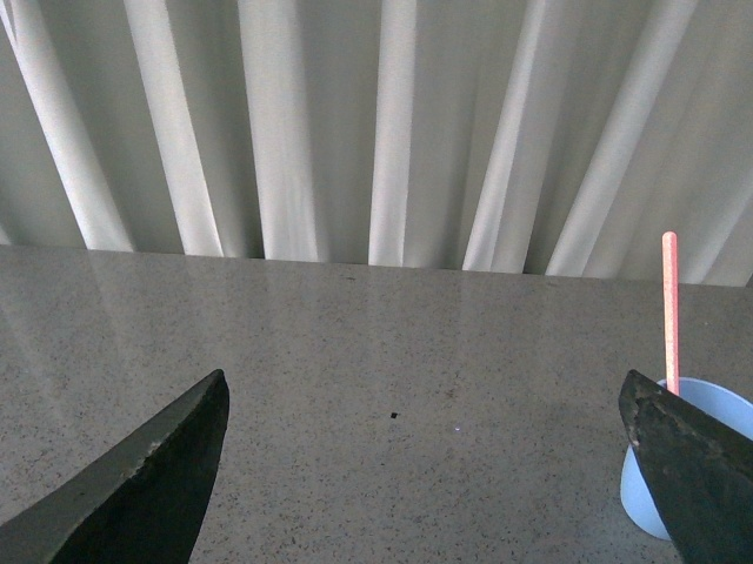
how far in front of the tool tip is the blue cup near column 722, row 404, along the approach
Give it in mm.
167 millimetres.

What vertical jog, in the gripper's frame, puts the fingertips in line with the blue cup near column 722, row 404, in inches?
6.6 inches down.

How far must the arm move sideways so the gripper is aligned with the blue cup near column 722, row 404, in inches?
9.4 inches to the right.

